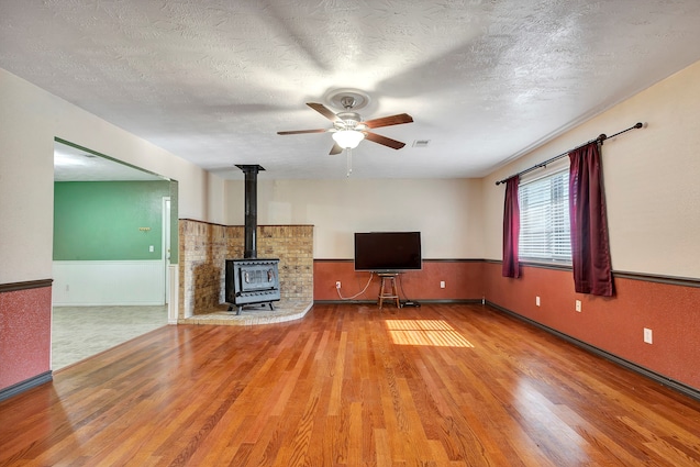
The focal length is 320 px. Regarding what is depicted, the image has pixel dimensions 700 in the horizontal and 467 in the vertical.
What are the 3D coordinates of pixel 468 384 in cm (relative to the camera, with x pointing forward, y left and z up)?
(258, -95, -120)

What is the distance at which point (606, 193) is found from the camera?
10.2ft

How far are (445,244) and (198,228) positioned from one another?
4.40 metres

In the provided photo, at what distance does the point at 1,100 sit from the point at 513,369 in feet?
14.9

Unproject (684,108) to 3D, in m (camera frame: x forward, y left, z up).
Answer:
(2.38, -2.46, 0.92)

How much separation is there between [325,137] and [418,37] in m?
1.99

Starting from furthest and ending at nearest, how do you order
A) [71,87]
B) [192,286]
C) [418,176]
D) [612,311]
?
[418,176] > [192,286] > [612,311] > [71,87]

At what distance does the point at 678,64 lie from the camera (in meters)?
2.28

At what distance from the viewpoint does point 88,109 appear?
3.01 m

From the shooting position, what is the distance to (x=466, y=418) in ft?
6.76

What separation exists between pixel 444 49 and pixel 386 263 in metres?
4.18

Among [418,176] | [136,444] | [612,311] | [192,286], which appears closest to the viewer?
[136,444]

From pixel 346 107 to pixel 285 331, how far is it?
9.50 ft

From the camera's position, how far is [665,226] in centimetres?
255

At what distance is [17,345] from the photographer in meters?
2.43

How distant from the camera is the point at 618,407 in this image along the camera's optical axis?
2.19 meters

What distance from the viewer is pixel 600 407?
2194 millimetres

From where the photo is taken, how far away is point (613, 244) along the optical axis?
304cm

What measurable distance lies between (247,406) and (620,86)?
375cm

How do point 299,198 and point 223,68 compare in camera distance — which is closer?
point 223,68

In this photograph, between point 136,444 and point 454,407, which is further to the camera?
point 454,407

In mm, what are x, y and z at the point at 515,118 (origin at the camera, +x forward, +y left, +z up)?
(3270, -1677, 1166)

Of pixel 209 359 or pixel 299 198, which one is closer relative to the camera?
pixel 209 359
